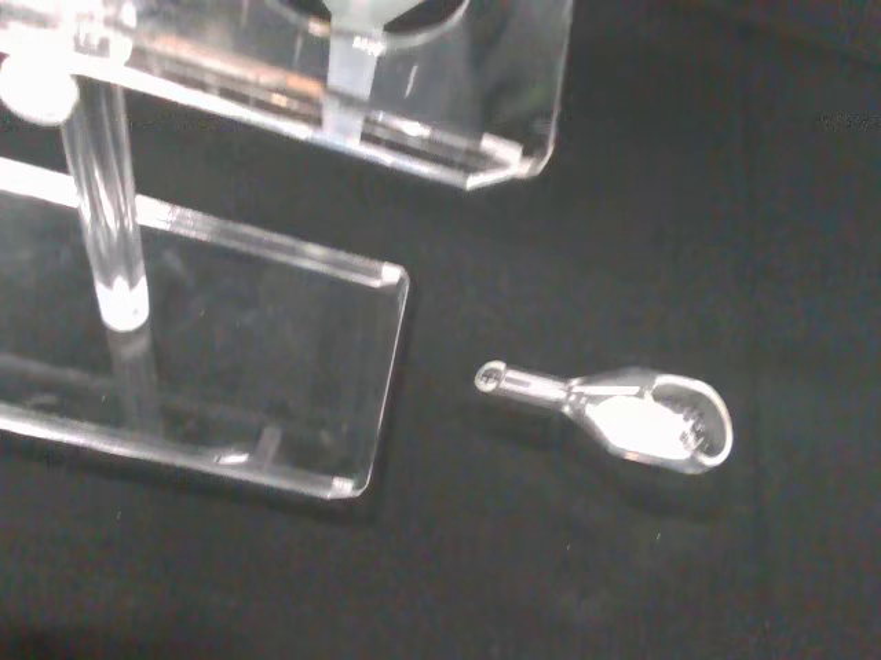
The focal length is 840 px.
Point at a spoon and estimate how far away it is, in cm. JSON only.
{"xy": [642, 418], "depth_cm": 33.4}
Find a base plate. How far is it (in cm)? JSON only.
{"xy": [260, 365], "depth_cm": 31.3}
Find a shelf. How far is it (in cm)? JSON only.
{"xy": [468, 118], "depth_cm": 15.4}
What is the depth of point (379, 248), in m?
0.35
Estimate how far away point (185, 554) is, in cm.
28.0
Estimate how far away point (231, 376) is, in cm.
30.9
